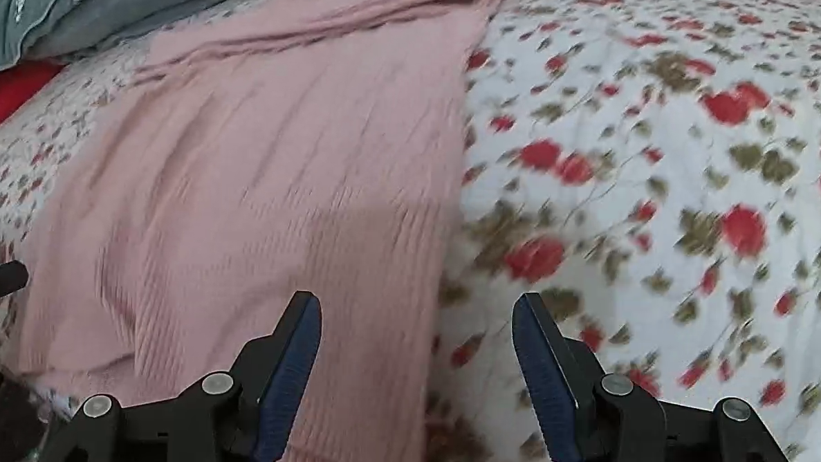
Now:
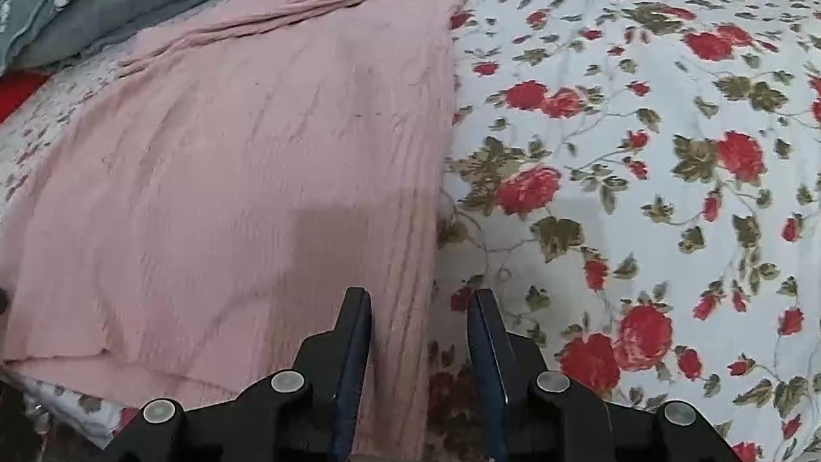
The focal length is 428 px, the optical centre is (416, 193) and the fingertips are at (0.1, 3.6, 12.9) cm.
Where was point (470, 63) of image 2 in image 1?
[487, 113]
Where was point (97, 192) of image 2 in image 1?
[110, 206]
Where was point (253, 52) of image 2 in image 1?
[270, 70]
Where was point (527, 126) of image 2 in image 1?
[539, 188]
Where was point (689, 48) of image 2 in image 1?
[704, 111]
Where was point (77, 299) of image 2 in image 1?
[86, 311]
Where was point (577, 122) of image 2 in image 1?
[588, 188]
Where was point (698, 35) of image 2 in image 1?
[714, 97]
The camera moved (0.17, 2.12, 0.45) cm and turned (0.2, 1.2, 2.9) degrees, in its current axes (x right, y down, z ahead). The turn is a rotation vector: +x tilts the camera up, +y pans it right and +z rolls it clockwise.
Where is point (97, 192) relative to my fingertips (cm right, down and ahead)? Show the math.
In image 1: (110, 206)
Lens distortion: too large to triangulate
Depth ~ 20.0 cm
Right of the camera ~ -18.8 cm
Down from the camera ~ -0.1 cm
From the fingertips = (right, down, depth) - fingertips = (-18.8, -0.1, 20.0) - (0.1, 3.6, 12.9) = (-18.9, -3.7, 7.1) cm
Between the fingers? no
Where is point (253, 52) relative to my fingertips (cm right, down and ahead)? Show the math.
In image 1: (270, 70)
Lens distortion: too large to triangulate
Depth ~ 26.2 cm
Right of the camera ~ -11.0 cm
Down from the camera ~ -9.5 cm
From the fingertips = (right, down, depth) - fingertips = (-11.0, -9.5, 26.2) - (0.1, 3.6, 12.9) = (-11.1, -13.1, 13.3) cm
Between the fingers? no
